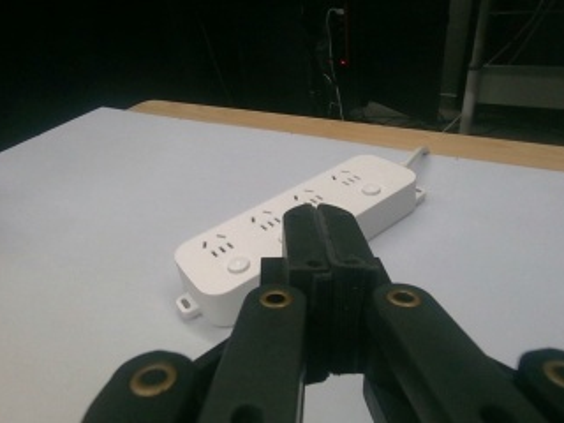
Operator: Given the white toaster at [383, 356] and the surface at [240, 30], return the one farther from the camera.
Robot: not in this picture
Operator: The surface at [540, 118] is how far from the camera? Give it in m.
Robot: 1.739
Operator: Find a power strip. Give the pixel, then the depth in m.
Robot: [252, 238], 0.276 m
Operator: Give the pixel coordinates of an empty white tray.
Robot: can't see any empty white tray
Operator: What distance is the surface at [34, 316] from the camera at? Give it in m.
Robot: 0.274
